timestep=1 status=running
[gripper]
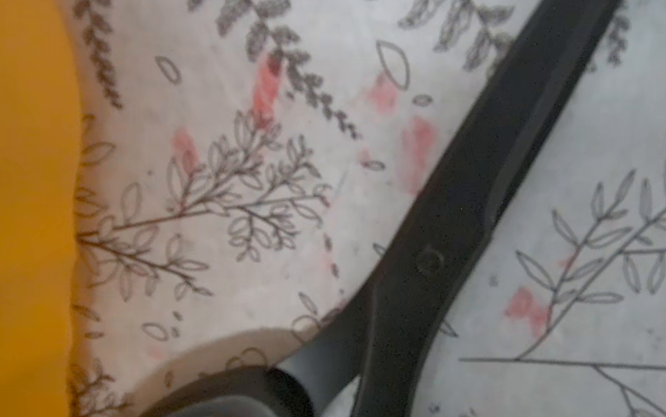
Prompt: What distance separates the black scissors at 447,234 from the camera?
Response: approximately 3 inches

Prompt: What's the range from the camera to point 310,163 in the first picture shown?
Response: approximately 3 inches

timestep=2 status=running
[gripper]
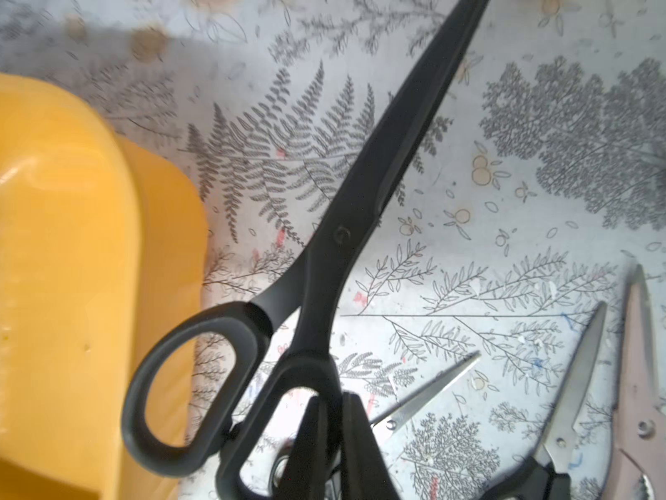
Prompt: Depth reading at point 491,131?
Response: approximately 6 inches

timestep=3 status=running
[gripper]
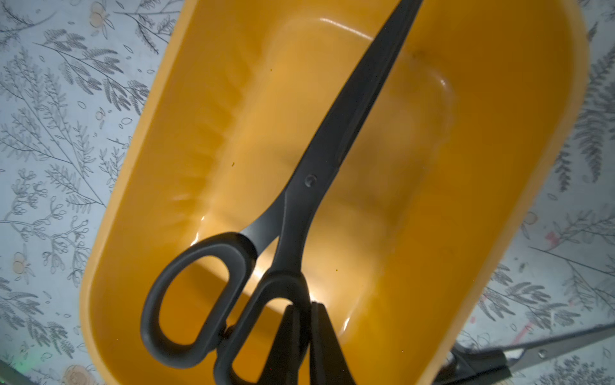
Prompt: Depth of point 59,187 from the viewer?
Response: approximately 7 inches

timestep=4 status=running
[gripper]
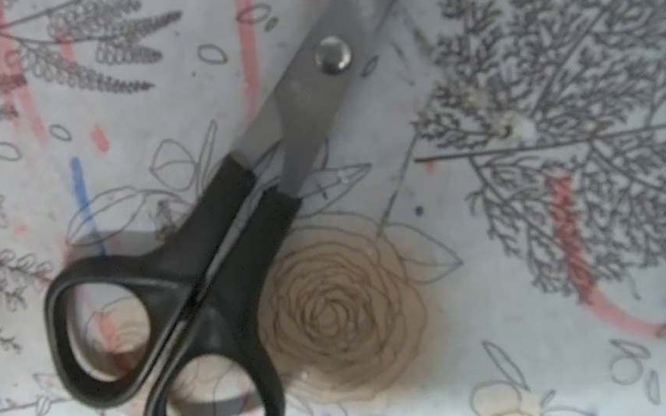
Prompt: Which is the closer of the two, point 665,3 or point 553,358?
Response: point 665,3

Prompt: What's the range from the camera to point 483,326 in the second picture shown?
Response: approximately 7 inches

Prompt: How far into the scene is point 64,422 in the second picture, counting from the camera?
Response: approximately 7 inches

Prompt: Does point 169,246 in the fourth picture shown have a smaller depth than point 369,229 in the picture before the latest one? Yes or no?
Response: yes

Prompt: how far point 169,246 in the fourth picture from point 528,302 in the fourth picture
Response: approximately 3 inches

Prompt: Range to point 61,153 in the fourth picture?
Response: approximately 4 inches

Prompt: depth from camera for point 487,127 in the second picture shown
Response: approximately 6 inches

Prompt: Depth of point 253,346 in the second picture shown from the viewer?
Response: approximately 4 inches

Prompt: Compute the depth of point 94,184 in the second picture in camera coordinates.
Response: approximately 7 inches

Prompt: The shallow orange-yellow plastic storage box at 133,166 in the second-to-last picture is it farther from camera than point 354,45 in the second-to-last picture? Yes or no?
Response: no

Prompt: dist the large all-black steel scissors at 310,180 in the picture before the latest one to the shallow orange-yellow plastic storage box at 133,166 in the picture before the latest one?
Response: approximately 3 inches

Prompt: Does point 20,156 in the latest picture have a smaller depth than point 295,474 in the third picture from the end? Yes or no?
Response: no

